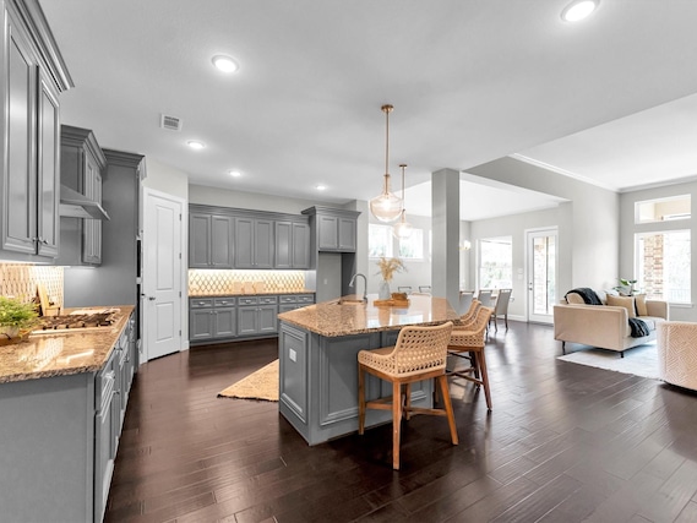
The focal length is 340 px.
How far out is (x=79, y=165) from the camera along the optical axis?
10.1 ft

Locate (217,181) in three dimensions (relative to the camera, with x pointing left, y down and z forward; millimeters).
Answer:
(2281, -1388, 5928)

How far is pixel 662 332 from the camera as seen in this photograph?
12.0ft

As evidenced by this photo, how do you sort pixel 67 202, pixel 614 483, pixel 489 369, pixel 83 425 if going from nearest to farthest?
pixel 83 425 < pixel 614 483 < pixel 67 202 < pixel 489 369

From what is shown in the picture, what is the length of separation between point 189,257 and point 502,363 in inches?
205

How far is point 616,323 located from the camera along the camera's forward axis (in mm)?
4738

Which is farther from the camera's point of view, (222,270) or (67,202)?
(222,270)

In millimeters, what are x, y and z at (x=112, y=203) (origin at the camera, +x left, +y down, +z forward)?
(2691, -655, 3907)

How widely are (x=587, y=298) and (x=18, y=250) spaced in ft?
22.3

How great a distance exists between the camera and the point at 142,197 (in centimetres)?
459

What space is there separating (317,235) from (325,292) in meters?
1.27

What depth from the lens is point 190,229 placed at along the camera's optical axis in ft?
18.9

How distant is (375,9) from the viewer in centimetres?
198

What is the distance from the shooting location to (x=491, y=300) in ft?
22.4

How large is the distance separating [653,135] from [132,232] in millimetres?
6861

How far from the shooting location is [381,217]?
3.78 m

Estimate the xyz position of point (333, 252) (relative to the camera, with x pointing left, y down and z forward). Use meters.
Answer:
(0.31, -0.18, 7.36)

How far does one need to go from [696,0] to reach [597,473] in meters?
2.88

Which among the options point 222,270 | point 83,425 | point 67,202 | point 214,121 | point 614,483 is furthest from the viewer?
point 222,270

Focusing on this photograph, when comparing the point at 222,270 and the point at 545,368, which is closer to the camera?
the point at 545,368

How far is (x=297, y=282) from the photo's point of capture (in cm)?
726

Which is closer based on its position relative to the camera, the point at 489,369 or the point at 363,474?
the point at 363,474

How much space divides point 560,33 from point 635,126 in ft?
10.3
